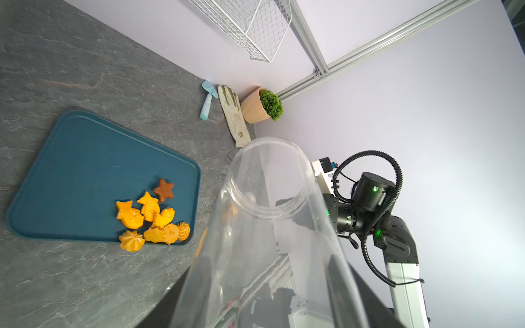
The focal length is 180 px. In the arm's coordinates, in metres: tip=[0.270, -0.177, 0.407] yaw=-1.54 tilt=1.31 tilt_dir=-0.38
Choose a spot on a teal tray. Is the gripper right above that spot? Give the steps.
Teal tray: pixel (85, 176)
Going straight down, the gripper lands at: (264, 265)
Offset right in the image: about -0.031 m
Offset up in the image: about 0.162 m
Image right, in the arm's axes = (cos(yaw), sin(yaw)) = (cos(-1.54), sin(-1.54)) = (0.031, -1.000)
Image up, in the arm's axes = (-sin(yaw), cos(yaw)) = (1.000, 0.031)
Move = offset right * image right + offset up * image up = -0.031 * (0.031, -1.000) + 0.162 * (1.000, 0.031) = (0.161, 0.036) m
New position = tip + move = (0.270, -0.177) + (0.161, 0.036) = (0.431, -0.141) m
Length of the move = sqrt(0.161^2 + 0.036^2) = 0.165 m
Lined up (within 0.02 m)? 0.165 >= 0.02, so no
